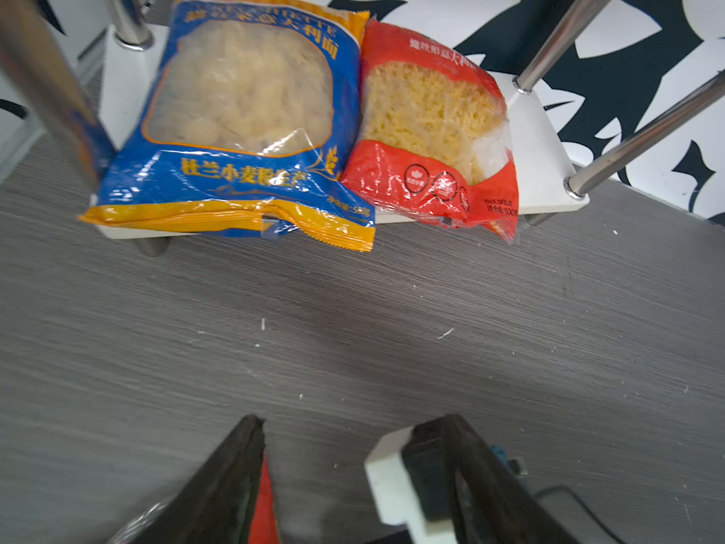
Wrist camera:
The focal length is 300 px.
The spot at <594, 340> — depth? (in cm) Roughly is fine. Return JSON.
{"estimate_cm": 39}
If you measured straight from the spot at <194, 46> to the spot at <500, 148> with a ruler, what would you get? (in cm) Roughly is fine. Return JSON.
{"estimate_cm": 27}
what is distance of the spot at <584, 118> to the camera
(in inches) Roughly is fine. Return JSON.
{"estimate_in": 20}
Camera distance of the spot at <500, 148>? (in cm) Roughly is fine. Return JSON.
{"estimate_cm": 29}
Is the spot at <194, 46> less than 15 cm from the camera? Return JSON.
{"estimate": false}
